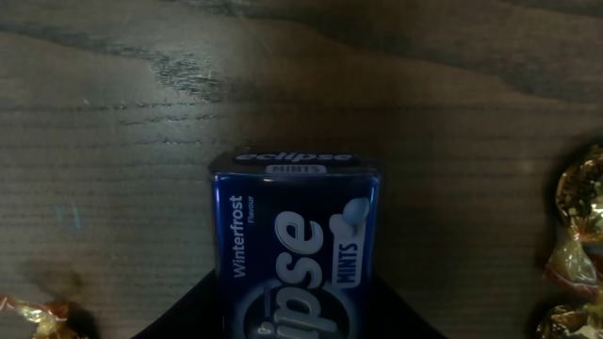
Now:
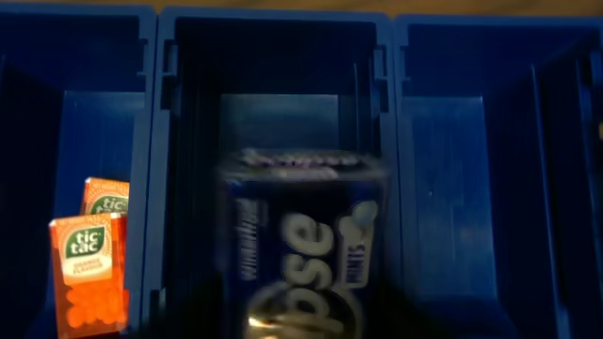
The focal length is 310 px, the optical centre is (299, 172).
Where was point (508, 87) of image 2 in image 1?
out of view
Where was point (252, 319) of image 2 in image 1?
moved
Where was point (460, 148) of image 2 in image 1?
out of view
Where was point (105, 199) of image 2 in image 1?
out of view
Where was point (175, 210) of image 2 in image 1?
moved
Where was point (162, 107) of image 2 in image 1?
moved
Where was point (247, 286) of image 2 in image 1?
moved
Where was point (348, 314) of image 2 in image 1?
moved
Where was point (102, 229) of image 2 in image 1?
out of view
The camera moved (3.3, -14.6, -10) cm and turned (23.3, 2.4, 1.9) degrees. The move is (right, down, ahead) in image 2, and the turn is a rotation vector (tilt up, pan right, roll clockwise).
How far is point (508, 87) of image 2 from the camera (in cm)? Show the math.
In image 1: out of view, so can't triangulate
Depth by eye ≈ 18.8 cm
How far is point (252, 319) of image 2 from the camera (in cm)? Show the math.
In image 1: it moved, so can't triangulate
Depth by eye ≈ 8.4 cm
